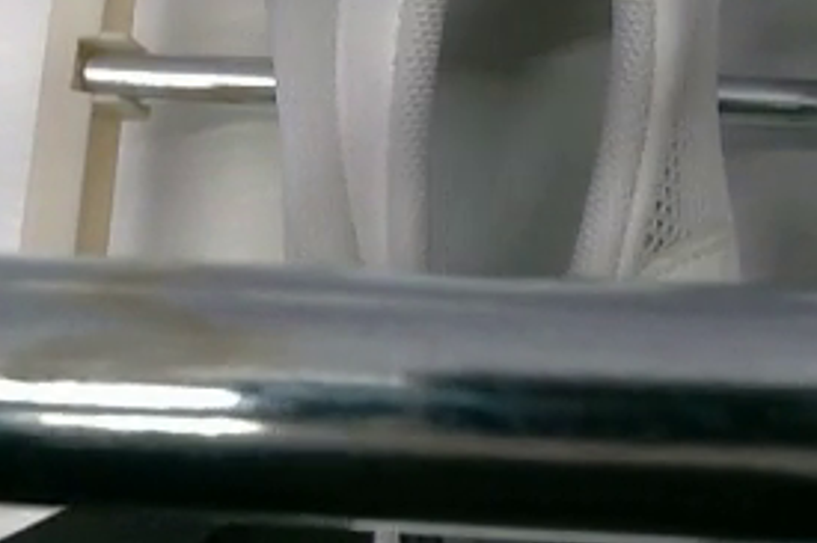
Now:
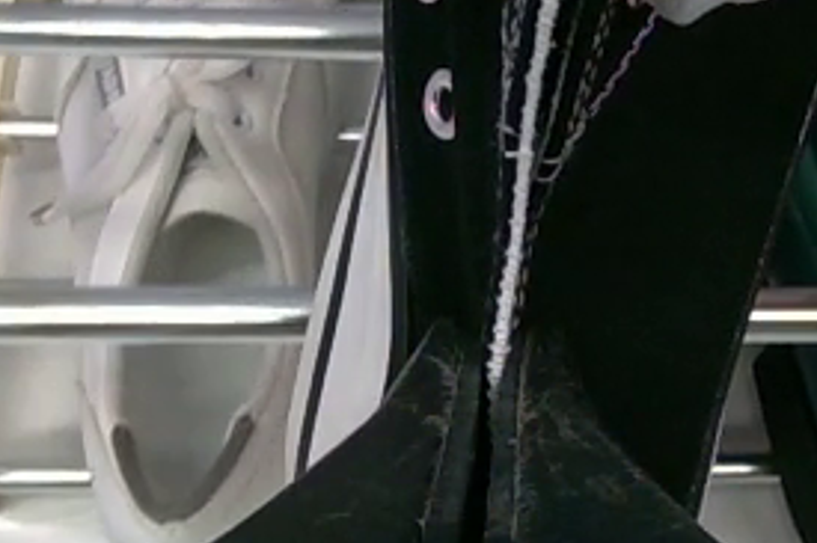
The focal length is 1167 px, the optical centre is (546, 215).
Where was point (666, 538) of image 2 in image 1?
on the gripper
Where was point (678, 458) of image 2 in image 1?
moved
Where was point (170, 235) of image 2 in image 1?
out of view
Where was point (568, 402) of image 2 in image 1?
on the gripper
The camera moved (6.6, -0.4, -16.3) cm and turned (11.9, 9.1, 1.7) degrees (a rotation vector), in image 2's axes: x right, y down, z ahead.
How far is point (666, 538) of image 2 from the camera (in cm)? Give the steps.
Same point in image 1: it moves with the camera, so can't triangulate
Estimated depth ≈ 8.0 cm
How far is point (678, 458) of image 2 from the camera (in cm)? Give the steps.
Same point in image 1: it moved, so can't triangulate
Estimated depth ≈ 16.6 cm
